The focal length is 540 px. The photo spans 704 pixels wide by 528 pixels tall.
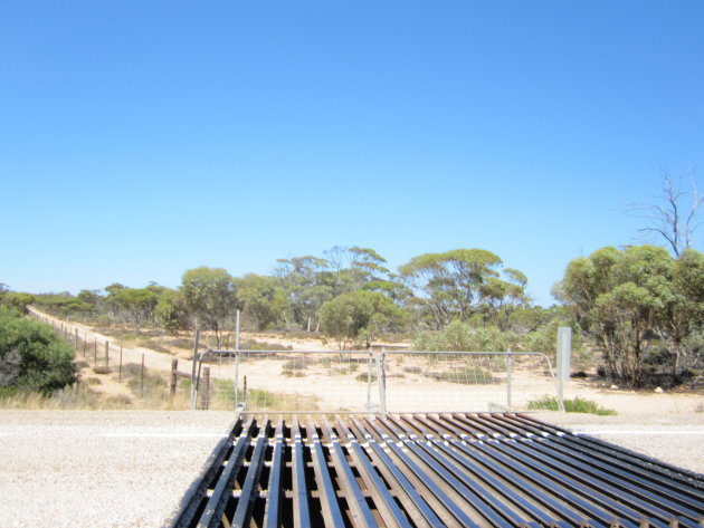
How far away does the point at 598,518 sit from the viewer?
3.62m

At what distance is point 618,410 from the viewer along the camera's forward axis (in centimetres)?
1405

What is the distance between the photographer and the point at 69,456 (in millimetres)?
5438

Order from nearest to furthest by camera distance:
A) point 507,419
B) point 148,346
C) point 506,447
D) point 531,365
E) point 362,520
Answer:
1. point 362,520
2. point 506,447
3. point 507,419
4. point 531,365
5. point 148,346

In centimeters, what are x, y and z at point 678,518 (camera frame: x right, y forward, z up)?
(223, 365, -174)

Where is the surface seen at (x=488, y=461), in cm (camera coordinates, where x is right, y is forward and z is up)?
(128, 501, -185)

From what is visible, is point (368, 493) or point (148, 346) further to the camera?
point (148, 346)

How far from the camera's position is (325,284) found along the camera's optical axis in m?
62.6

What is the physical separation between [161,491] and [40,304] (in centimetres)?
7015

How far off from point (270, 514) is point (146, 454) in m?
2.68

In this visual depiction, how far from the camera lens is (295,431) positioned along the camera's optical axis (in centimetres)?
622

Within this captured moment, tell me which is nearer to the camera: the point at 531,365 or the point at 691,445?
the point at 691,445

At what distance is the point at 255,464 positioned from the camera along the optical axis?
4625 mm

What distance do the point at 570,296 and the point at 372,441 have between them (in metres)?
17.0

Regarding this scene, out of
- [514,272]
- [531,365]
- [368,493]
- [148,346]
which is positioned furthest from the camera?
[514,272]

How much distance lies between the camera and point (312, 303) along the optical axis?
180ft

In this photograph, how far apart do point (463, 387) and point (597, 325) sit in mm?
7343

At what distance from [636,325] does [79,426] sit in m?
17.7

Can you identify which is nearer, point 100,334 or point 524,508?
point 524,508

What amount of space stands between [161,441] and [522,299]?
34380 millimetres

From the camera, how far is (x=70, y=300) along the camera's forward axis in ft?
224

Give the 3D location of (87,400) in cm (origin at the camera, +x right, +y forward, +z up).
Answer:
(-616, 1247, -318)

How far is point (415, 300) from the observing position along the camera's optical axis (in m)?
39.6
